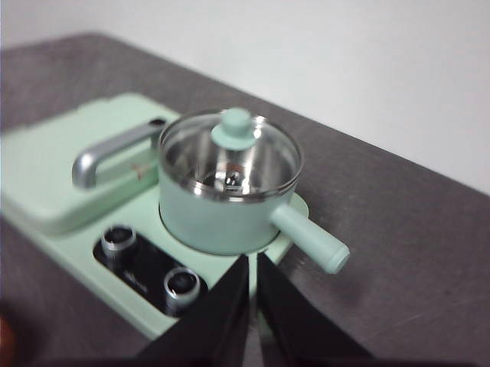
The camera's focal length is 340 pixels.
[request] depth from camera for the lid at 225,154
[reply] 14.9 inches
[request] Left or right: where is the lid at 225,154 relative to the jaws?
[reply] Left
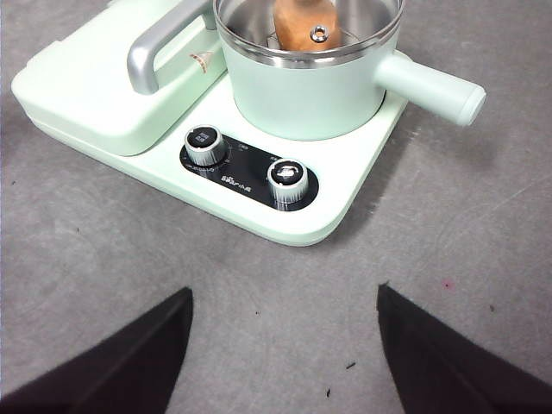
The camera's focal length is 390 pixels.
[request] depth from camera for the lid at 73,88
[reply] 14.5 inches
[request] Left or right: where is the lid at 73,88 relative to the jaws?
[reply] Left
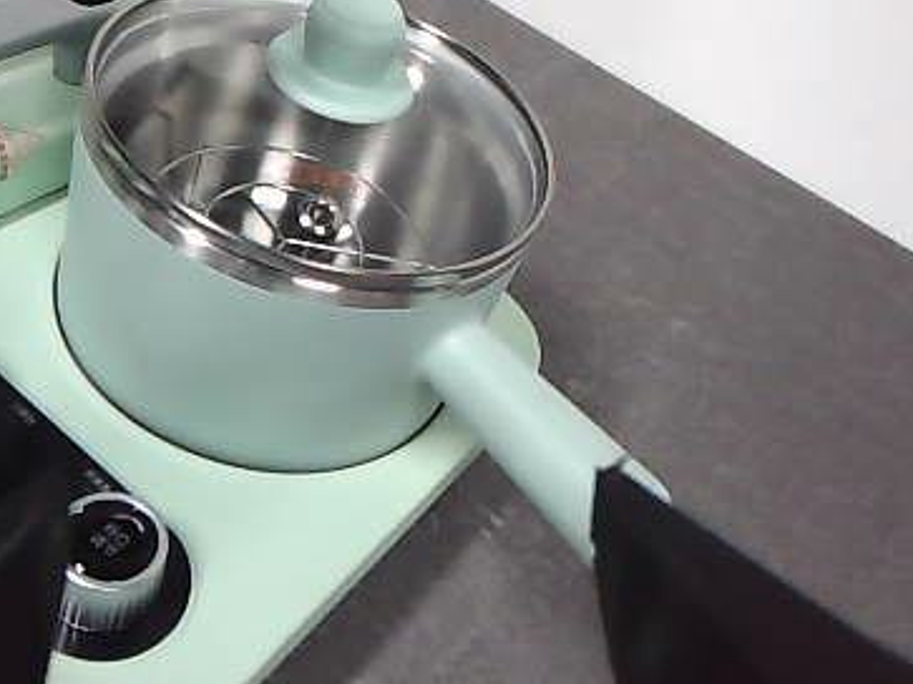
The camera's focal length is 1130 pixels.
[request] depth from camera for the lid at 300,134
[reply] 14.4 inches
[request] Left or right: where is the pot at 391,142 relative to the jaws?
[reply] Right
